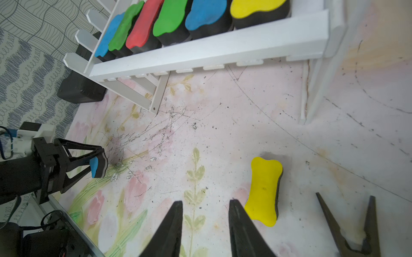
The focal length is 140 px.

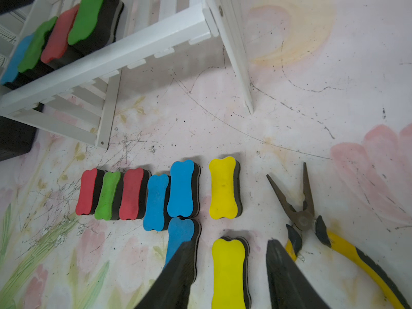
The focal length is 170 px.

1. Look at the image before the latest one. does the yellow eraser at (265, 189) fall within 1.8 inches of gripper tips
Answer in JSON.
{"result": false}
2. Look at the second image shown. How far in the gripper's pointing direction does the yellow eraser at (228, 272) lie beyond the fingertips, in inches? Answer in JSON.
{"result_in": 1.9}
